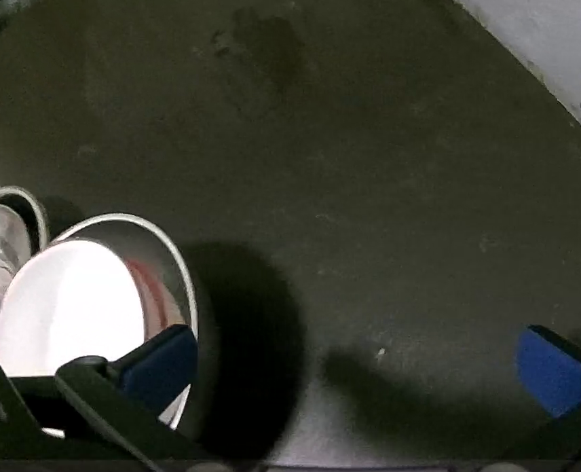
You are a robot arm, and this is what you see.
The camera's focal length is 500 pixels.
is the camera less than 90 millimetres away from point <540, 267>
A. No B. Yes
A
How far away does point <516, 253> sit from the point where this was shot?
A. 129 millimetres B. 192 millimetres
B
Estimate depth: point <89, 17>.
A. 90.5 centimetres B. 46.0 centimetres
B
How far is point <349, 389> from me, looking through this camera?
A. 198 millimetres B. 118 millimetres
A
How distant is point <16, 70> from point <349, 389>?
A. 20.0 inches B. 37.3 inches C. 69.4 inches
A
